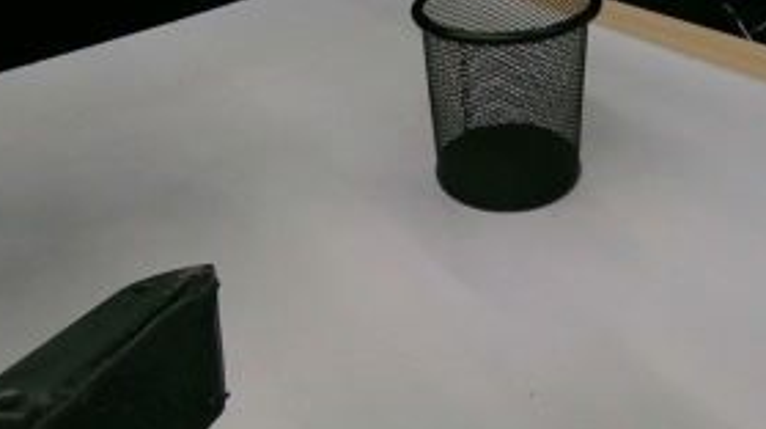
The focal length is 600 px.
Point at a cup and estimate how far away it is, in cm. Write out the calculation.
Location: (503, 89)
Opposite edges: (429, 89), (583, 89)
Span in pixels = 583 - 429 = 154 px
Real span ≈ 7.6 cm
Depth = focal length × real span / span in pixels = 600 × 7.6 / 154 = 29.6 cm
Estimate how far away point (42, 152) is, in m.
0.406
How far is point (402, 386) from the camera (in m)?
0.243
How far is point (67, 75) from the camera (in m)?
0.496
